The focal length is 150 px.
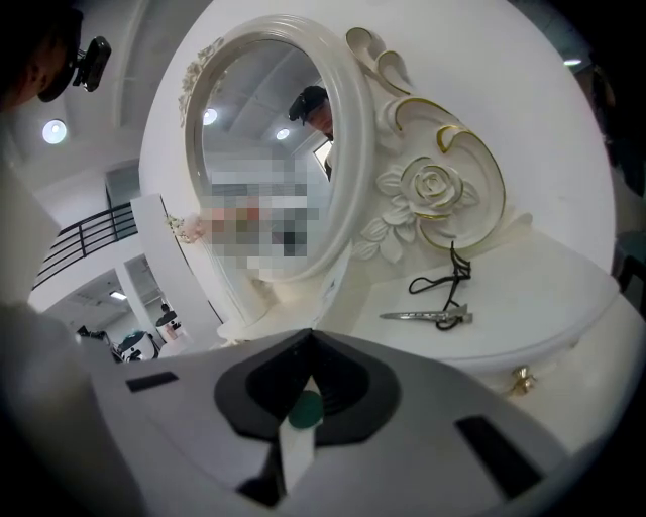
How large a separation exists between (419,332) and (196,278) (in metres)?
1.275

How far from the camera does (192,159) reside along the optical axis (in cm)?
35.7

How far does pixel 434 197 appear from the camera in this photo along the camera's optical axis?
127 mm

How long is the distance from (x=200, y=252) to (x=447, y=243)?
1.500ft

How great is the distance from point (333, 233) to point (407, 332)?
0.495ft

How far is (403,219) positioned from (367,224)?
0.046 m

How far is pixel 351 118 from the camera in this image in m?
0.137

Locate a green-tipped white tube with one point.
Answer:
[300, 425]

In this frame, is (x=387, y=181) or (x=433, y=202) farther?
(x=387, y=181)

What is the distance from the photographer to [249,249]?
1.245 ft

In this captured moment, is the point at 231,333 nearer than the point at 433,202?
No

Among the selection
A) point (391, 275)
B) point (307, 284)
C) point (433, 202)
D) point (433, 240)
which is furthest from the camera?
point (307, 284)

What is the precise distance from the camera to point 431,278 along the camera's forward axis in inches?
5.91

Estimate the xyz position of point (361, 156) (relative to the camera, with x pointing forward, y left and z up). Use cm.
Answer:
(15.2, -5.3, 11.7)

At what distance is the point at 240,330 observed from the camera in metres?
0.330

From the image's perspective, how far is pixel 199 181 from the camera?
1.268ft

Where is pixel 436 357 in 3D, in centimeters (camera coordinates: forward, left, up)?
(8.1, -8.7, -7.2)

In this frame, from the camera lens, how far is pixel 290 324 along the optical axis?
248 millimetres
